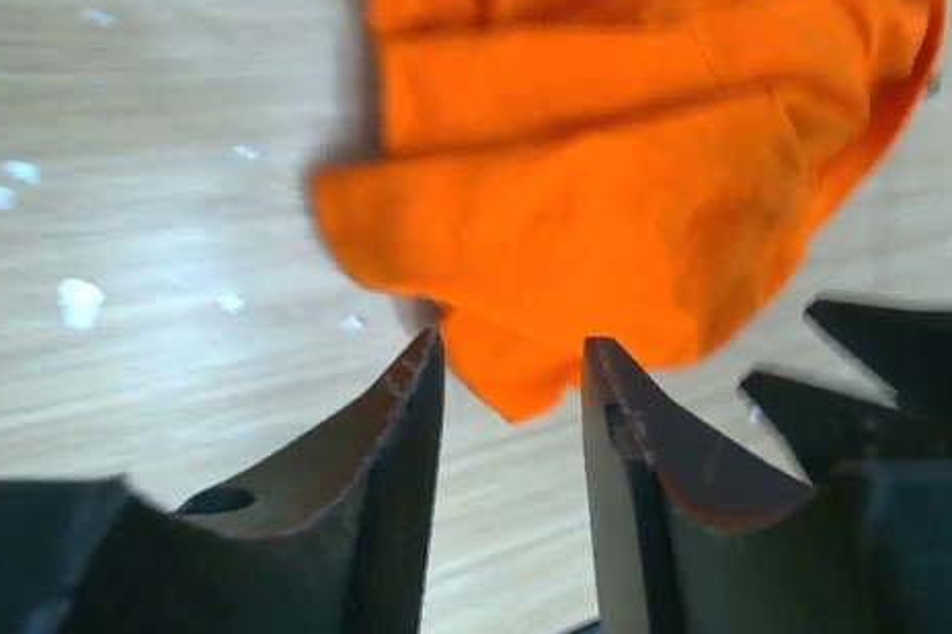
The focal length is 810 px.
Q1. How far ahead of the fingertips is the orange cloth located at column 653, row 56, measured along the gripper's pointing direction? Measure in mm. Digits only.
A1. 152

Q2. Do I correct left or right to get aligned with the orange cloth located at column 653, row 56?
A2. right

